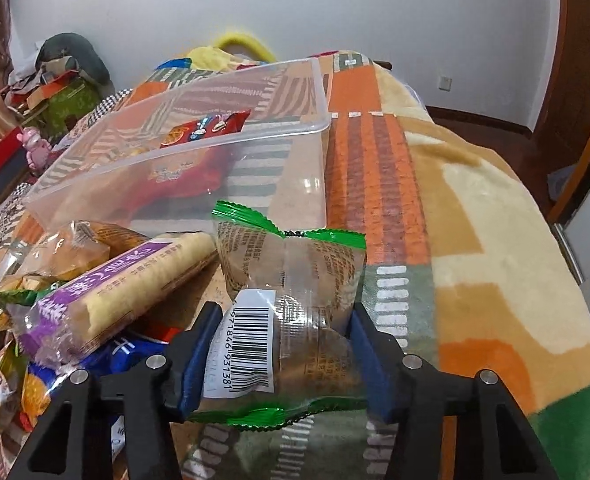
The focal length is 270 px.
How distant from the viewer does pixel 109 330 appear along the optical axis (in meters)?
0.084

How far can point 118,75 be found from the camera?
1.233 metres

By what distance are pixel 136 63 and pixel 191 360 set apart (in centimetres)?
183.2

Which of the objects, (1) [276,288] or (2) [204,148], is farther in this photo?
(2) [204,148]

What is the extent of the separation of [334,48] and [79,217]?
60.04 inches

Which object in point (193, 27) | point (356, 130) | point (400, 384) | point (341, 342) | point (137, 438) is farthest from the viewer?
point (193, 27)

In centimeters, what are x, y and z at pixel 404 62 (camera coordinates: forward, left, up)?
(123.3, -64.3, 101.8)

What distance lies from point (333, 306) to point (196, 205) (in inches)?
3.97

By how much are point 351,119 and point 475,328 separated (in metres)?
0.222

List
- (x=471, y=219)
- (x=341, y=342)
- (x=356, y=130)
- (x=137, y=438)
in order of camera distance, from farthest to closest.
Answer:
(x=356, y=130)
(x=471, y=219)
(x=341, y=342)
(x=137, y=438)

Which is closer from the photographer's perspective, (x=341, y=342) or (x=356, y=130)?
(x=341, y=342)

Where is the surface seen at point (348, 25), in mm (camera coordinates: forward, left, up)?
(1097, -301, 1134)

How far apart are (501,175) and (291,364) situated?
0.752ft

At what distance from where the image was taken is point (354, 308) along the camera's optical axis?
102mm

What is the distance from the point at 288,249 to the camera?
0.345ft

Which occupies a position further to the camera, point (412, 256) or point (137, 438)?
point (412, 256)

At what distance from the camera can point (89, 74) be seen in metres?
1.083

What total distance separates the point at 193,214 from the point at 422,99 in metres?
1.747

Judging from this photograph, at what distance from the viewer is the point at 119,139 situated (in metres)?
0.259

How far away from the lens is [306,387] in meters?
0.079

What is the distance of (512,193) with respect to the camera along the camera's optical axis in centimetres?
17.2

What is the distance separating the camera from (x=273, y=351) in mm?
78

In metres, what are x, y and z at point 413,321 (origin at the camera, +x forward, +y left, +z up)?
(0.116, -0.056, -0.038)
